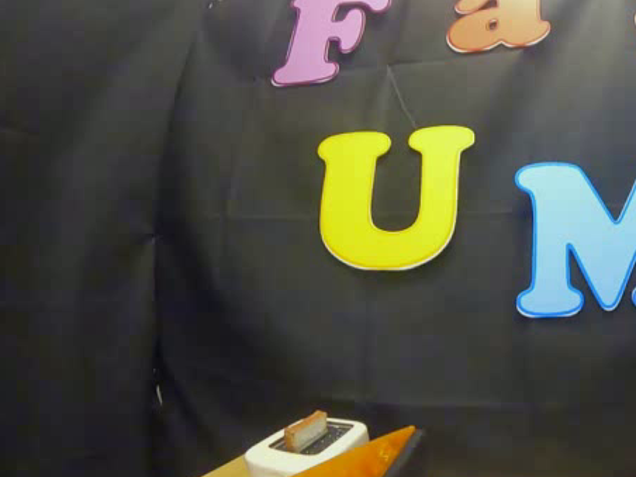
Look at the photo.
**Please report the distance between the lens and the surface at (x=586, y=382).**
62.9 cm

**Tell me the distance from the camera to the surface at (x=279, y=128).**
100.1 cm

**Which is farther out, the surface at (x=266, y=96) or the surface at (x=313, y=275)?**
the surface at (x=266, y=96)

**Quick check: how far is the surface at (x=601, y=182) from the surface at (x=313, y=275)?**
56.8 cm

